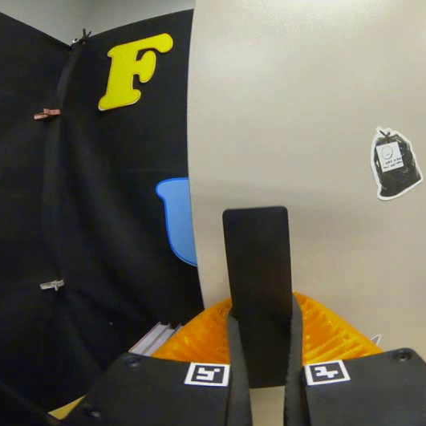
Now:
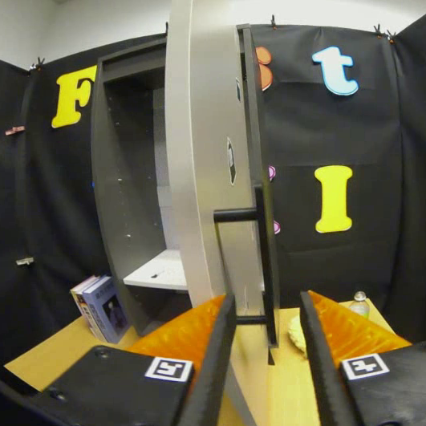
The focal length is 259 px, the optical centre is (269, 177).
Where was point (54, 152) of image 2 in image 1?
[99, 143]
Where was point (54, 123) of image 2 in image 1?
[102, 105]
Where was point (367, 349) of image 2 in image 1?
on the gripper
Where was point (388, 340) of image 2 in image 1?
on the gripper
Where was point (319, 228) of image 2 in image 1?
out of view
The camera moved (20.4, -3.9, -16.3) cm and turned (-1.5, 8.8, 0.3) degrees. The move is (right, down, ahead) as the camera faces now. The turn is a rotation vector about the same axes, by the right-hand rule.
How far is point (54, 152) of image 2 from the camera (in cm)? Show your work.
Same point in image 1: (99, 143)
Lens distortion: too large to triangulate
Estimated depth ≈ 84.5 cm
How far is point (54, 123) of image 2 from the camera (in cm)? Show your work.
Same point in image 1: (102, 105)
Lens distortion: too large to triangulate
Estimated depth ≈ 84.3 cm
